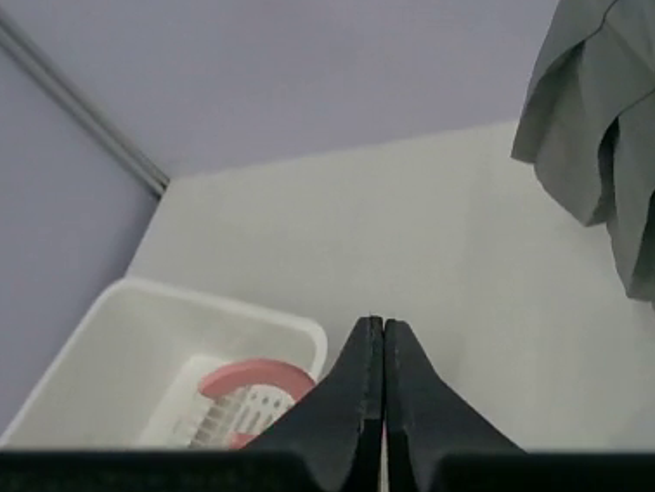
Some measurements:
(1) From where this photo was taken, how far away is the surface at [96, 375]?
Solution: The depth is 0.809 meters.
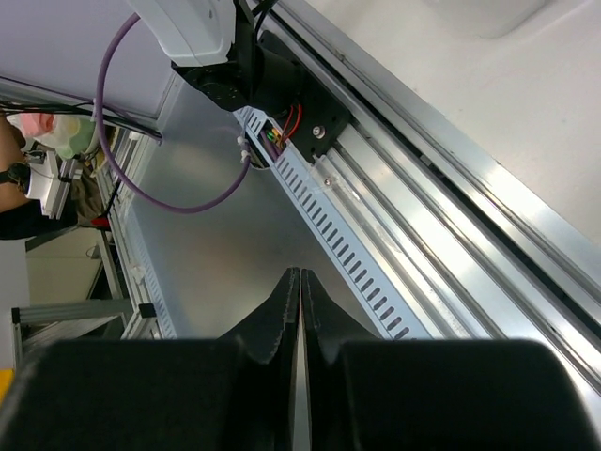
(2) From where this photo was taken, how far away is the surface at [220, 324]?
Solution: The depth is 0.521 meters.
